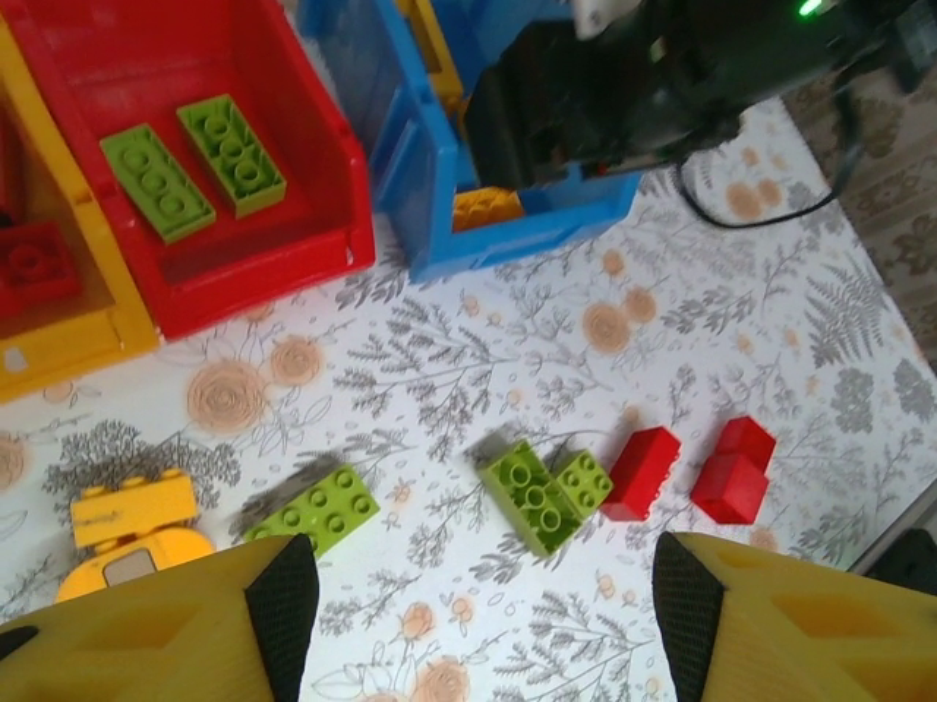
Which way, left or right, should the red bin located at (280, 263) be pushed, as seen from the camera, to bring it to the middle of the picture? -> right
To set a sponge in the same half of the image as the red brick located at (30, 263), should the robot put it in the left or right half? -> left
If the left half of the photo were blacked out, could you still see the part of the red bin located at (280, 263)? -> no
